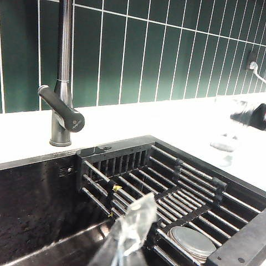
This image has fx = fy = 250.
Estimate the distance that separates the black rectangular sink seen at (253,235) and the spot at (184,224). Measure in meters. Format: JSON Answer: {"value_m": 0.140}
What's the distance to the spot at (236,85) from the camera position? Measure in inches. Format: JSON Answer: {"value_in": 45.9}
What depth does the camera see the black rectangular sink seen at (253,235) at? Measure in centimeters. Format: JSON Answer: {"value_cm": 34.0}
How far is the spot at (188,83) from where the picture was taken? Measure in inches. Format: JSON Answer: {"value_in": 36.5}
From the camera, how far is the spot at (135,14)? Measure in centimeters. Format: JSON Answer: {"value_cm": 67.7}
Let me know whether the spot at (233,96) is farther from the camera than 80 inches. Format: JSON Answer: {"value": false}
